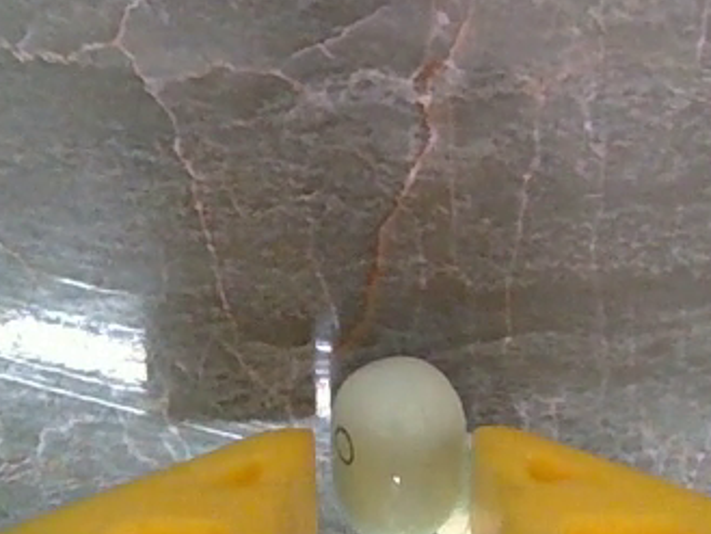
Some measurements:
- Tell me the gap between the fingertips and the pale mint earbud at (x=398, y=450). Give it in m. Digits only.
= 0.003
